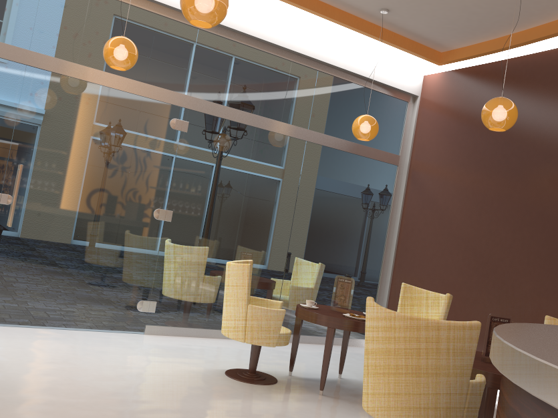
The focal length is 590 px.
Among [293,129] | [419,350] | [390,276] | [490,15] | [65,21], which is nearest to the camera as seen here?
[419,350]

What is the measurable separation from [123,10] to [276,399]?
163 inches

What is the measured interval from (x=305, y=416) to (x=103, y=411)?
1.49m

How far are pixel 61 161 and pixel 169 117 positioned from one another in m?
1.23

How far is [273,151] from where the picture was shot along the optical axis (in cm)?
711

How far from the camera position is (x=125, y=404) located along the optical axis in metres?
4.02

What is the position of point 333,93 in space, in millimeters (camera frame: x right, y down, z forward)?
(688, -1466, 7515)

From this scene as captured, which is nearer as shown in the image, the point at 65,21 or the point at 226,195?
the point at 65,21

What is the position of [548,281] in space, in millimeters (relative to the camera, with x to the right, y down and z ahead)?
(2744, 736, 6033)

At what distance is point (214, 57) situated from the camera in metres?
6.65

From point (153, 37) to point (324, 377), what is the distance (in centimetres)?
388

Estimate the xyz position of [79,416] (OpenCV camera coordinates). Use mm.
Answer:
(-1225, 1276, 3653)

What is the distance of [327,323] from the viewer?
5.14 m

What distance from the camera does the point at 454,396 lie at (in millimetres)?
3281

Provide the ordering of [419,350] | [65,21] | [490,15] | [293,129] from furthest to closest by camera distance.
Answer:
[293,129], [490,15], [65,21], [419,350]

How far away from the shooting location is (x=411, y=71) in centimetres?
806

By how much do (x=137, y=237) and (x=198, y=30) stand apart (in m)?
2.37

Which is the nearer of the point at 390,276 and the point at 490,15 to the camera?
the point at 490,15

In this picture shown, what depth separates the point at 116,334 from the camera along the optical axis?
242 inches

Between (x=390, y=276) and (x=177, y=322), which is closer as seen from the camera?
(x=177, y=322)

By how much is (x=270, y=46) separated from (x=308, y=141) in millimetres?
1231

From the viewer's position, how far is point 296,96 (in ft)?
23.7

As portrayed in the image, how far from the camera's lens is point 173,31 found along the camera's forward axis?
6.39 metres
